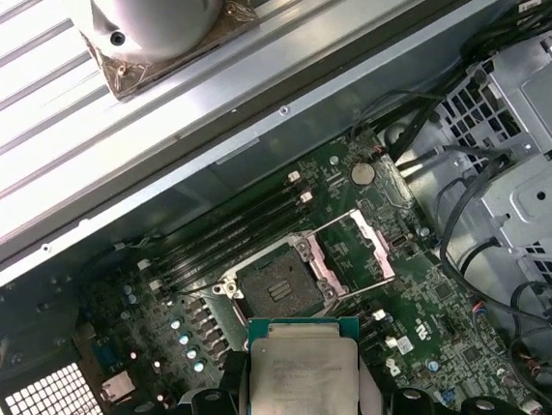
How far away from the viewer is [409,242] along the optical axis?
33.2cm

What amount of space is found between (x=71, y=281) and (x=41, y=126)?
183 millimetres

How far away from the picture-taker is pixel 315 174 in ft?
1.121

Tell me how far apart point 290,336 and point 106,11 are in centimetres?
30.2

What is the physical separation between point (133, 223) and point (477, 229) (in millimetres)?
292

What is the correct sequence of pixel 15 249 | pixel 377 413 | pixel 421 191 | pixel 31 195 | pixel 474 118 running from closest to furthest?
pixel 377 413 < pixel 15 249 < pixel 474 118 < pixel 421 191 < pixel 31 195

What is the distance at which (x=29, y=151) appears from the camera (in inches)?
14.99

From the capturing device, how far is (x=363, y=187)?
0.339 meters

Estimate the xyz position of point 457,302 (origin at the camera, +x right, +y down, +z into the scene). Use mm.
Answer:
(157, 82, 326)

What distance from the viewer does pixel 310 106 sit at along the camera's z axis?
0.647ft

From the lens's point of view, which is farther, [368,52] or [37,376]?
[37,376]

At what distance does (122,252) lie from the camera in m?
0.318

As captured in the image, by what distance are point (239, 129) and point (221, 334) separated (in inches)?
7.88

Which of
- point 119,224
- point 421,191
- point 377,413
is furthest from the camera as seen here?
point 421,191

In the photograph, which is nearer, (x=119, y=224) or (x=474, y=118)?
(x=119, y=224)

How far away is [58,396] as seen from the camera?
0.850 ft

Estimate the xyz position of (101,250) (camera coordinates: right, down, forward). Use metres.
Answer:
(-0.127, 0.031, 0.279)

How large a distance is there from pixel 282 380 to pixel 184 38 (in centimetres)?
31.5

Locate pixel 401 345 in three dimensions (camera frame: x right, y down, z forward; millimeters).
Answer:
(108, 119, 323)

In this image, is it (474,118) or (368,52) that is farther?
(474,118)

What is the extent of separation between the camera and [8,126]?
1.262 ft

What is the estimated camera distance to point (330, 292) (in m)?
0.323

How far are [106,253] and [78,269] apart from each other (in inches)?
0.91
